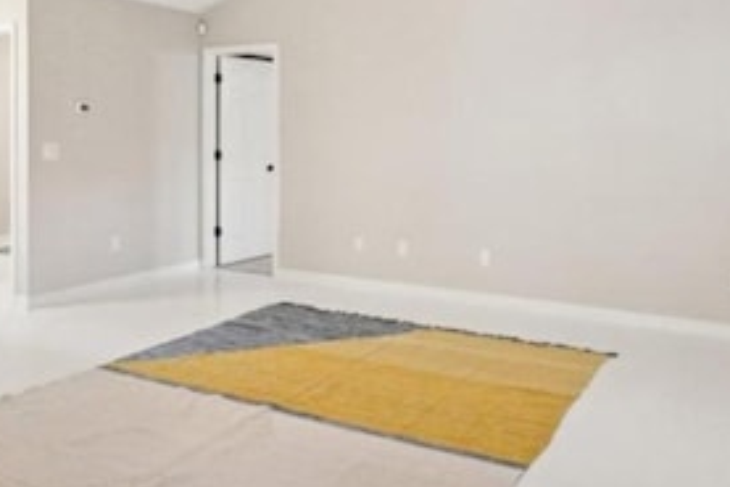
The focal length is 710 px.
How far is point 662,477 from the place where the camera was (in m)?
2.94

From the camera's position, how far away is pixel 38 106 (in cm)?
528

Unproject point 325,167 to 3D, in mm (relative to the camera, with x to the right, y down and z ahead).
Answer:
(-330, -682, 6061)

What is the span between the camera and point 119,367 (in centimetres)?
417

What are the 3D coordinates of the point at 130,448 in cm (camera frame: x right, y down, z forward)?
(-97, 82, 316)

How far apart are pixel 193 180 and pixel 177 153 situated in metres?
0.32

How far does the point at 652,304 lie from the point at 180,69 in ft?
14.6

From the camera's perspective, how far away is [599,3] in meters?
4.72

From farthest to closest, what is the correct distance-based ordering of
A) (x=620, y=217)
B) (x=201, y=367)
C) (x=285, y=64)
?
(x=285, y=64) → (x=620, y=217) → (x=201, y=367)

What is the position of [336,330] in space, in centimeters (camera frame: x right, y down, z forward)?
(-18, 54, 489)

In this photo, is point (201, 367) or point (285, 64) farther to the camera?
point (285, 64)

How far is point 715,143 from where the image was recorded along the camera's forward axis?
453 centimetres

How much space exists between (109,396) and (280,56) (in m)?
3.41

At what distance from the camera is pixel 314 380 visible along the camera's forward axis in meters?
3.97

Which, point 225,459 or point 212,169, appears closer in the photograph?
point 225,459

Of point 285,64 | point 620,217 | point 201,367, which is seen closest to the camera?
point 201,367

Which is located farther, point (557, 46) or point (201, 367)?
point (557, 46)

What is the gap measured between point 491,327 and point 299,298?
5.19 feet

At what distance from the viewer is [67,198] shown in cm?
561

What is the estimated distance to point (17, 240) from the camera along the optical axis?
17.7ft

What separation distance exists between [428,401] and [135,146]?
3.71 m

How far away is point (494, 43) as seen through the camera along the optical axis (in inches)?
203

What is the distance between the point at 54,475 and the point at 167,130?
13.1 ft
